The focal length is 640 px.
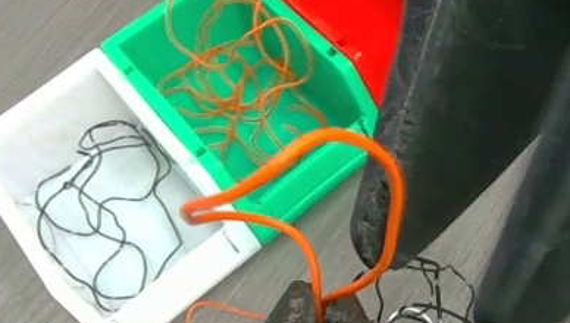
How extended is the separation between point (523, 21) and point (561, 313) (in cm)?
5.3

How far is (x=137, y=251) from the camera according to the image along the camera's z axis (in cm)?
47.4

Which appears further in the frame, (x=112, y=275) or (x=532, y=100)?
(x=112, y=275)

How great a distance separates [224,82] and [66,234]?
0.170 m

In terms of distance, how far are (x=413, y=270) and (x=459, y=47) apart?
13.84 inches

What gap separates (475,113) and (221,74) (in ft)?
1.395

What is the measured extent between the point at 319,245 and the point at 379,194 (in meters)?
0.357

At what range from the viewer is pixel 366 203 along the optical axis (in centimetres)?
10.9

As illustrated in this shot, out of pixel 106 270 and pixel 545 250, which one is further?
pixel 106 270

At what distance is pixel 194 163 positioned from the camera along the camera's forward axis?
0.417 metres

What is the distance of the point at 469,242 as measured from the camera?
44.1 centimetres

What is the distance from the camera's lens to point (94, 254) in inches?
18.86

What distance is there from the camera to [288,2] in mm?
468

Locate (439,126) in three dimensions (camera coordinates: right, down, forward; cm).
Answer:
(2.7, -0.6, 10.9)

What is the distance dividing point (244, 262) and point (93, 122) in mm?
158

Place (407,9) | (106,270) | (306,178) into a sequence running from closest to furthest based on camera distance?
1. (407,9)
2. (306,178)
3. (106,270)

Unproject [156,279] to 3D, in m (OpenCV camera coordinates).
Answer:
(-0.089, 0.083, 0.445)

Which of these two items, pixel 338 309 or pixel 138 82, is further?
pixel 138 82

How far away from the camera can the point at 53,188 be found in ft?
1.655

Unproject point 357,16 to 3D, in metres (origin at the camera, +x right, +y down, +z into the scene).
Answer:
(0.063, -0.121, 0.547)

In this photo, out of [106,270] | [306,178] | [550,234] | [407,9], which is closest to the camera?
[550,234]

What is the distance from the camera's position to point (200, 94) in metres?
0.522

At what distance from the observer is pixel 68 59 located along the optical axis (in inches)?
22.74
